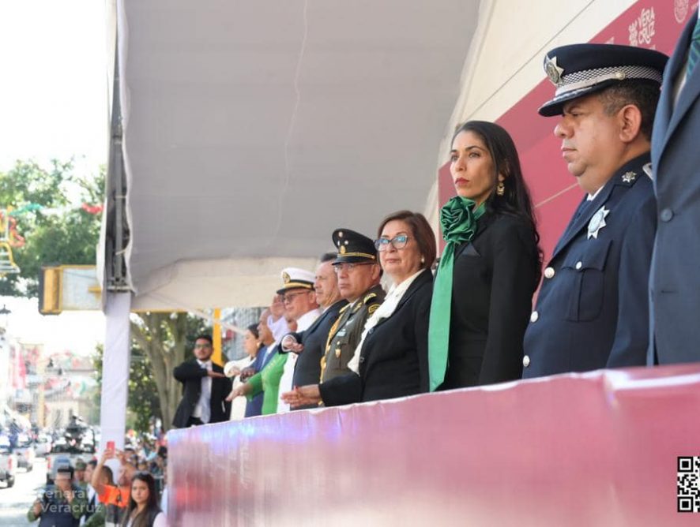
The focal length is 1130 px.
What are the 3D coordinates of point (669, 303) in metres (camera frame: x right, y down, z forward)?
(0.49, 0.06, 1.72)

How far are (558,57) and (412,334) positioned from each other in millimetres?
1206

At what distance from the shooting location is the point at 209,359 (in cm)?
889

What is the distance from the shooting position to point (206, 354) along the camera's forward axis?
8875 millimetres

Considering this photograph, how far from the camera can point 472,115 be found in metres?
7.29

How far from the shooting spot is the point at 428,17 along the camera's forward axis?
7.10 metres

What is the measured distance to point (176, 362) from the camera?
29.6 m

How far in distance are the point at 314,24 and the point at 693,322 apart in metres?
5.69

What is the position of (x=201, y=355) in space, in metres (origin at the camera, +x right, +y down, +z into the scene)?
(-1.17, 0.72, 8.84)

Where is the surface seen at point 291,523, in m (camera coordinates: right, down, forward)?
(-0.13, 0.57, 2.47)

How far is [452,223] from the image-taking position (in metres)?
2.93

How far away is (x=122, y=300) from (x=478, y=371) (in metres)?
7.75

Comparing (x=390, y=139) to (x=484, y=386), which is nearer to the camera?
(x=484, y=386)

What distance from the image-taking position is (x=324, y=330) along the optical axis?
4562mm

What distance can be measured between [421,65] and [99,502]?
6.38 metres

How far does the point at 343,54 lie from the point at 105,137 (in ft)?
7.63

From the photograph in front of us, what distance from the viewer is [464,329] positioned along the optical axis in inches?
114

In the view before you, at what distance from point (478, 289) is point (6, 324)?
2706cm

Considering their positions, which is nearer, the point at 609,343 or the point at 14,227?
the point at 609,343

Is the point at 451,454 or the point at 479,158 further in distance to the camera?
the point at 479,158

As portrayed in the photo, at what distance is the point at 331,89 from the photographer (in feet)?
25.2

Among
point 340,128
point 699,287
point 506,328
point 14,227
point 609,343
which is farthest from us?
point 14,227

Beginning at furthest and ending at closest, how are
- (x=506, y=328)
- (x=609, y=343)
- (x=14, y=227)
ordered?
1. (x=14, y=227)
2. (x=506, y=328)
3. (x=609, y=343)
